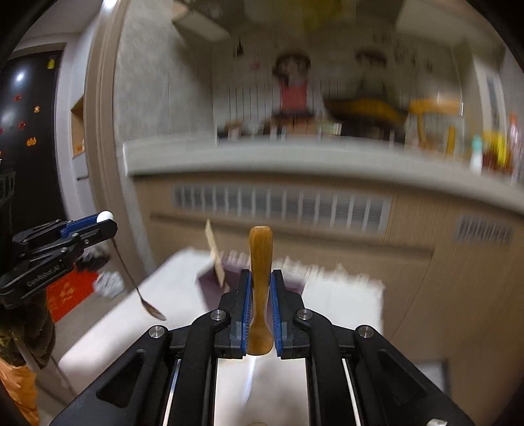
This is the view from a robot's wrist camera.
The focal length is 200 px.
What does the grey vent grille at x=363, y=213 measure across? No need to be exact.
=> 3 inches
Give the depth of the grey vent grille at x=363, y=213 relative to the camera.
a) 6 inches b) 4 inches c) 10 inches d) 16 inches
=> d
